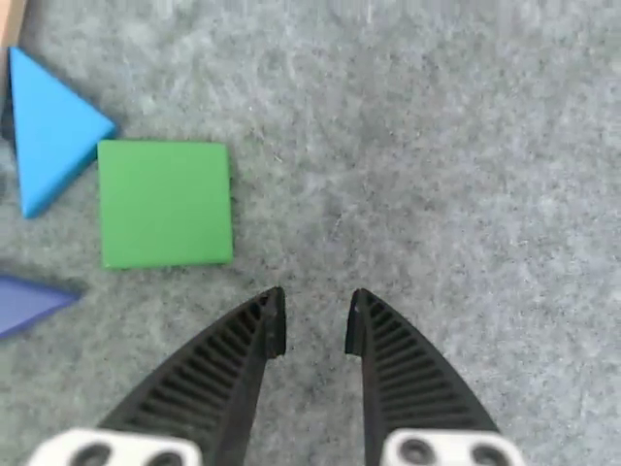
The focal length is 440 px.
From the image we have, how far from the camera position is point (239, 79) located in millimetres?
146

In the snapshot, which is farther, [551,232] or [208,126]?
[551,232]

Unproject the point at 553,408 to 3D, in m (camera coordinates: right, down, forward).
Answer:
(0.093, 0.068, 0.166)

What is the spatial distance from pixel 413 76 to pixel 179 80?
84 mm

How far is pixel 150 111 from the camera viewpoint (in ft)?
0.45

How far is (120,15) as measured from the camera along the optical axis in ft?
0.45

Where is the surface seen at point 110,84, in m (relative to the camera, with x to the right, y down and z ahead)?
(-0.060, -0.044, 0.135)

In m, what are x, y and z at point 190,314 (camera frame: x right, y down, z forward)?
(-0.035, 0.026, 0.133)

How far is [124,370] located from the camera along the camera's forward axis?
0.13 meters

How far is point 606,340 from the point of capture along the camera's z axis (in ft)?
0.58

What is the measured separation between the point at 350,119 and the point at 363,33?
0.03 m

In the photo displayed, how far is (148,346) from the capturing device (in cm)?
12.9

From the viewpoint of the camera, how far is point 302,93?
0.497 ft

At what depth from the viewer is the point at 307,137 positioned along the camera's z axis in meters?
0.15

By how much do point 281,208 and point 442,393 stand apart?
78mm

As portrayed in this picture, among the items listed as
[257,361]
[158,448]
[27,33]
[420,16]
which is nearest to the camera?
[158,448]

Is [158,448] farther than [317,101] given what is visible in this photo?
No

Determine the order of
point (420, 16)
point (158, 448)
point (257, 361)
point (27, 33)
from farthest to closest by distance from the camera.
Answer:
point (420, 16)
point (27, 33)
point (257, 361)
point (158, 448)

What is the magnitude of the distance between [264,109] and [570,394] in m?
0.16

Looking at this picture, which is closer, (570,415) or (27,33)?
(27,33)

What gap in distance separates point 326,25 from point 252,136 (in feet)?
0.16

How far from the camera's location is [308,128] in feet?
0.49

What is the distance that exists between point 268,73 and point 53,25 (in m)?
0.07
